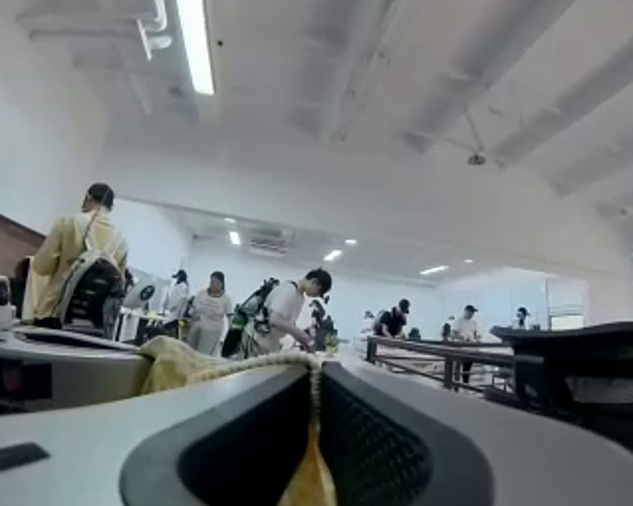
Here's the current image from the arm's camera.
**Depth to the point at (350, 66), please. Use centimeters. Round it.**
268

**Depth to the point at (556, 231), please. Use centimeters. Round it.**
434

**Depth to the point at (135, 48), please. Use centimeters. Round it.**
243

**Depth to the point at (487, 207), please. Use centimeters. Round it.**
422

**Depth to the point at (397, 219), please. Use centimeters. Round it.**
406

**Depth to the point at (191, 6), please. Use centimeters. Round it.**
159

